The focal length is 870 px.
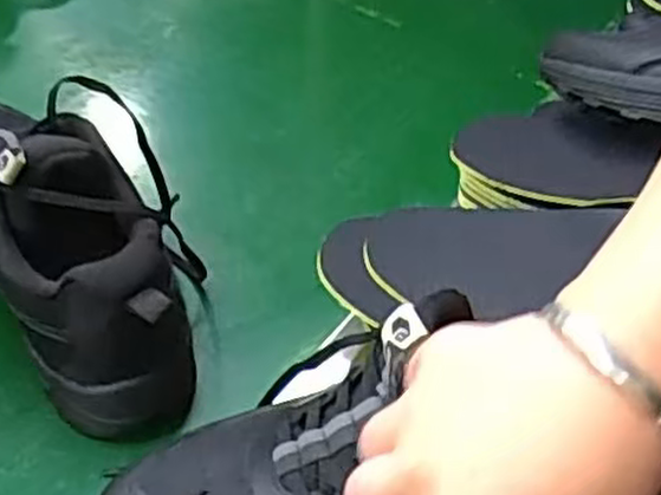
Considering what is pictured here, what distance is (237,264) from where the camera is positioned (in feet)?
2.151

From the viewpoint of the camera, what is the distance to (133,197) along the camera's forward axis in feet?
1.763

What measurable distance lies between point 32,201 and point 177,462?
183 millimetres

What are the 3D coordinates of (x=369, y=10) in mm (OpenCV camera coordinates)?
(44, -258, 960)

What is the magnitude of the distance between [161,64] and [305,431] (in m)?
0.553

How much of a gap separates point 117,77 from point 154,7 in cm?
13.2

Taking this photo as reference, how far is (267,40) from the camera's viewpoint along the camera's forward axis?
91.0cm

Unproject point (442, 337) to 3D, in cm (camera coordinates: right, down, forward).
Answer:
(3.6, 2.9, 27.7)

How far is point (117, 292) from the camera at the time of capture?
46.3 centimetres

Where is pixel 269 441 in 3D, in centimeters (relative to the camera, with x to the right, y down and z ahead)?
(-2.8, 9.2, 41.2)

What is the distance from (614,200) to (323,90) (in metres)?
0.359

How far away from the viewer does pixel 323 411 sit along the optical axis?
1.341 ft

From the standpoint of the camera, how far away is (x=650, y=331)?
0.772 ft

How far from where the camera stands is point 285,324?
605 mm

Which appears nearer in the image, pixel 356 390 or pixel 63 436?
pixel 356 390

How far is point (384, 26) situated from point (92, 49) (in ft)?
0.972

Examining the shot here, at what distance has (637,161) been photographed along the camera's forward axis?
584 millimetres

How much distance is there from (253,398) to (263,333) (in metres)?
0.056

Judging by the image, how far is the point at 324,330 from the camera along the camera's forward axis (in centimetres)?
59.5
